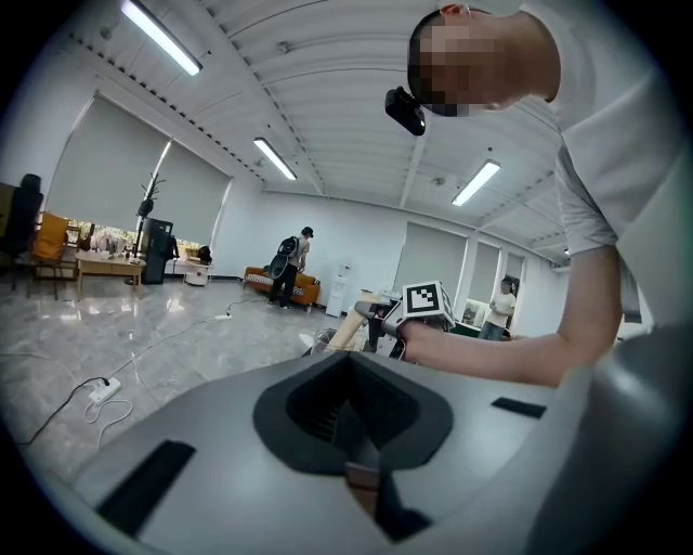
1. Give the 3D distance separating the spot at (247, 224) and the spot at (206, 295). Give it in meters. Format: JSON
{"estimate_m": 2.50}
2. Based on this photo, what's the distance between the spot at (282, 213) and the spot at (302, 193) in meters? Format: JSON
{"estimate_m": 0.76}
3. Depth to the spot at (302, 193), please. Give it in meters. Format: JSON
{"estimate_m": 3.94}
